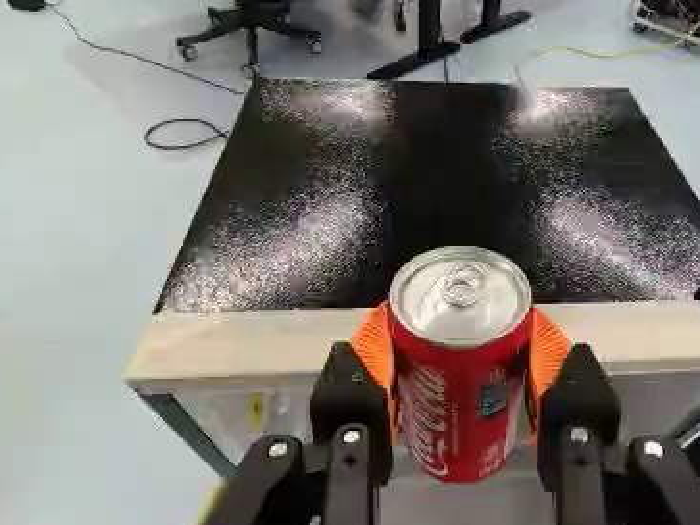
**Point <531, 35>: how much farther than point <418, 224>? No need to be exact.**
Around 201 cm.

**Compare point <183, 356> with point <310, 45>: which one is closer to the camera?**
Point <183, 356>.

**Which one is farther, camera-wise: point <295, 310> or point <156, 262>?**
Point <156, 262>.

**How far from the camera would you say the fridge at <272, 341> is? No need to be exact.**
Around 34 cm.

**Between the fridge at <272, 341> and point <531, 35>, how far is it? No need to be exact.**
Around 269 cm.

**Given 8 cm, is point <556, 435> nearer the camera than that?**
Nope.

